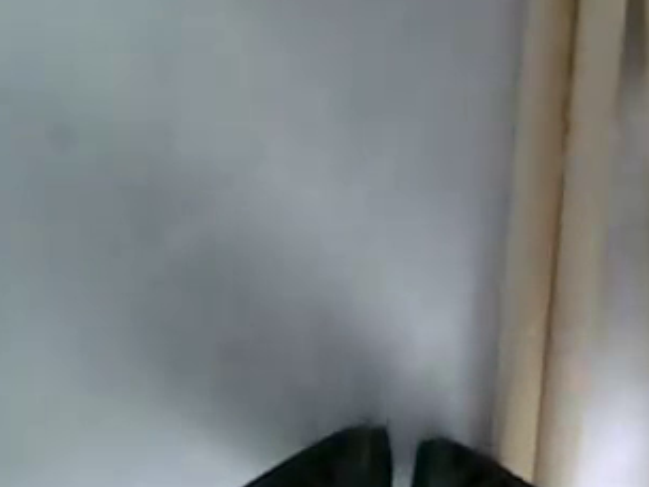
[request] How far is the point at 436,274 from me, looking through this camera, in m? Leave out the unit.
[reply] 0.135
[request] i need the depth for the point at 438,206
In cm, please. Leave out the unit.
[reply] 13.3
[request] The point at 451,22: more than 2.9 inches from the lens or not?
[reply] Yes
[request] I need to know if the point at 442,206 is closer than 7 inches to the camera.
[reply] Yes
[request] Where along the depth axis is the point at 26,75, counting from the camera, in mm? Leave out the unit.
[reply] 130
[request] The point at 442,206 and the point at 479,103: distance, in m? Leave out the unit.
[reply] 0.015
